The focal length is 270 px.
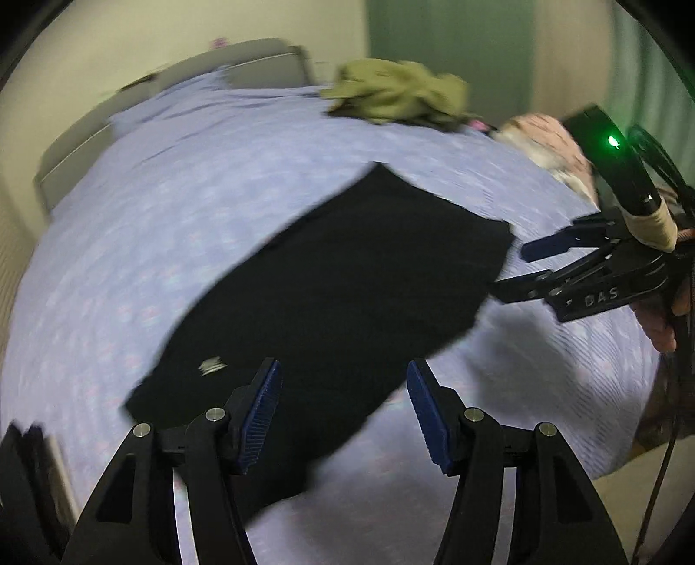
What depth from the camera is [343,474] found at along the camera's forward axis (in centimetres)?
18.6

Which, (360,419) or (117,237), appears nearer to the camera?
(360,419)

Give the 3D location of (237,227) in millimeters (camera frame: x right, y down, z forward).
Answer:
(-163, -104, 376)

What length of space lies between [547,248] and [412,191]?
27.7 cm

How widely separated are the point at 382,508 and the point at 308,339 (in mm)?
174

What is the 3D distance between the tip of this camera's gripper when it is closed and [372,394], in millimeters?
107

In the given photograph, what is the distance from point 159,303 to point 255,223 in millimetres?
186

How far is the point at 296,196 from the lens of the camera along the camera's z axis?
42.2 centimetres

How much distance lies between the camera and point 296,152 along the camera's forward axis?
0.530 metres

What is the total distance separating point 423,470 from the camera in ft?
0.602

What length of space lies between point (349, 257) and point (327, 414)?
191mm

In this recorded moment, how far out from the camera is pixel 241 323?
0.265 meters

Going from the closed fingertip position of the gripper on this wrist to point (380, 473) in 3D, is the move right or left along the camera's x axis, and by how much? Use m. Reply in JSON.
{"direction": "right", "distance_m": 0.030}

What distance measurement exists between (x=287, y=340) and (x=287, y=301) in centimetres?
5.1

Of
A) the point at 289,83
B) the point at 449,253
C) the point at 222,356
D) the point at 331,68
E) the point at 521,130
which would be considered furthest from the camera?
the point at 331,68

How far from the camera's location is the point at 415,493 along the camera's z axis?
0.172 m

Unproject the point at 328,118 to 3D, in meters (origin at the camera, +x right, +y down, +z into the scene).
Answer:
(-0.050, -0.561, 0.709)

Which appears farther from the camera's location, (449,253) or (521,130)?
(521,130)

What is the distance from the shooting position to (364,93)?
2.056ft

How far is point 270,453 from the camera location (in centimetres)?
18.7

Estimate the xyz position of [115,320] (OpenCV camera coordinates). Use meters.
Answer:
(-0.335, 0.035, 0.283)

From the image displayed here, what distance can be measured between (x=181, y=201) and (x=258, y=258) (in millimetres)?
281

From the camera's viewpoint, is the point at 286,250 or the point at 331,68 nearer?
the point at 286,250

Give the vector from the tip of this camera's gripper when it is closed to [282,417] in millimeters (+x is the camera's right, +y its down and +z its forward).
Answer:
(-52, 68, 74)

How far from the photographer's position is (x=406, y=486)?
0.176 metres

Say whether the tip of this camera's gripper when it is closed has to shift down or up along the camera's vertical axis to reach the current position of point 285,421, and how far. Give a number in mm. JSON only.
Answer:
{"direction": "down", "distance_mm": 71}

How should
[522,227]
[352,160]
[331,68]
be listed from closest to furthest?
[522,227] < [352,160] < [331,68]
